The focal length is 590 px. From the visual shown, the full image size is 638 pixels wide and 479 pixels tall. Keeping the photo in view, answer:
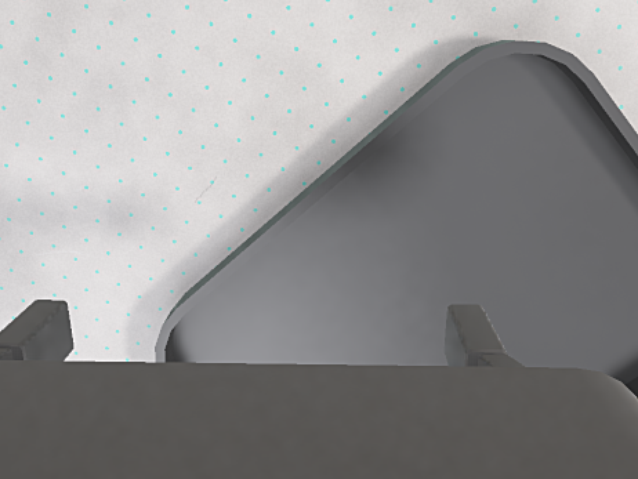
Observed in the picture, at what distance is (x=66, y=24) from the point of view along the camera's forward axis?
8.96 inches

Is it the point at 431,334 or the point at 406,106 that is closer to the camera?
the point at 406,106

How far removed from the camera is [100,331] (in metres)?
0.273

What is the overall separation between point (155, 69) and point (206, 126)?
0.029m

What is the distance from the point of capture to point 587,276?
254 millimetres

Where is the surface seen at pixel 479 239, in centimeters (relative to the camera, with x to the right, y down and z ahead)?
(6.8, 0.0, 24.9)

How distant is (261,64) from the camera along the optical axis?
0.757ft

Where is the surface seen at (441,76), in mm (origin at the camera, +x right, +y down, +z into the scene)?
(46, -61, 221)

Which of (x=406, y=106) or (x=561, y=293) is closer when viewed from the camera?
(x=406, y=106)

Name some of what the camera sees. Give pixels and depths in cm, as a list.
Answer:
- tray (461,227): 24.8 cm

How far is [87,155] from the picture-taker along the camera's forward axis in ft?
0.804

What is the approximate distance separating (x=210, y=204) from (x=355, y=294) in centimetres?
7.4

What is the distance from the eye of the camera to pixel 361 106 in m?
0.235

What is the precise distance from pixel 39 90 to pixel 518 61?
188 millimetres

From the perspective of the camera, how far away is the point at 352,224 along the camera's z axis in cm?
24.9

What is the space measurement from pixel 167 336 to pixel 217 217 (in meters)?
0.055

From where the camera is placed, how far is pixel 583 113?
231 mm
